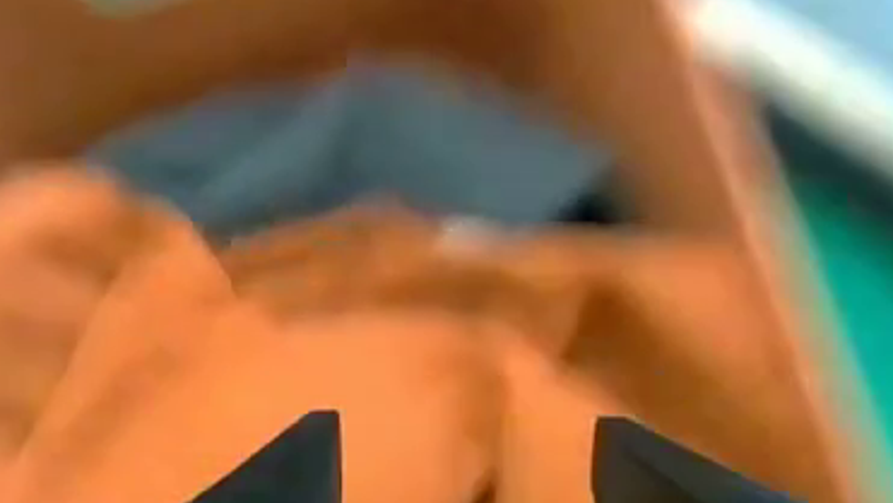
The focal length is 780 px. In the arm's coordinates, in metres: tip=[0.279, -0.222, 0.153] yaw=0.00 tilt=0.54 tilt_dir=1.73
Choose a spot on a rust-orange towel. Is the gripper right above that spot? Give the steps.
Rust-orange towel: at (135, 352)
Where the gripper would land: (469, 445)
Offset right in the image ≈ -0.070 m
Offset up in the image ≈ 0.019 m
Image right, in the arm's axes = (cos(yaw), sin(yaw)) = (cos(0.00), sin(0.00)) = (1.000, 0.000)
Image up, in the arm's axes = (-sin(yaw), cos(yaw)) = (0.000, 1.000)
Move = offset right × image right + offset up × image up = -0.070 × (1.000, 0.000) + 0.019 × (0.000, 1.000) = (-0.070, 0.019) m
Target = tip + move = (0.279, -0.222) + (-0.070, 0.019) = (0.209, -0.203) m
Distance to move = √((-0.070)² + 0.019²) = 0.073 m
Lined up (within 0.02 m)? 0.073 ≥ 0.02, so no
